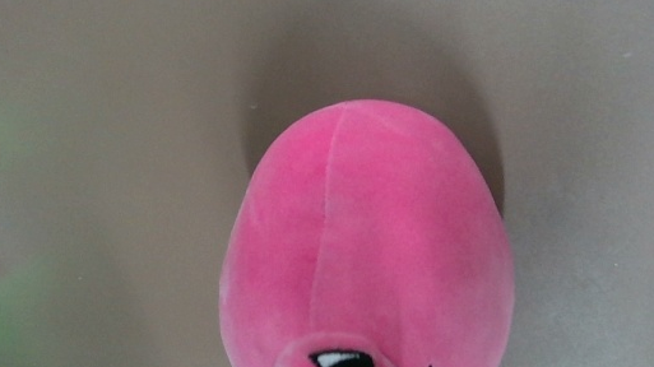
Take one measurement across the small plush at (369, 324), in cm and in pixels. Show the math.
True size ~ 12.7 cm
Edges: (221, 324), (509, 324)
Size in the image = 509 - 221 = 288 px
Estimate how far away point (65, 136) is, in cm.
34.2
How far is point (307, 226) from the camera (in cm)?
18.9
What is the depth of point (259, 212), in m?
0.206
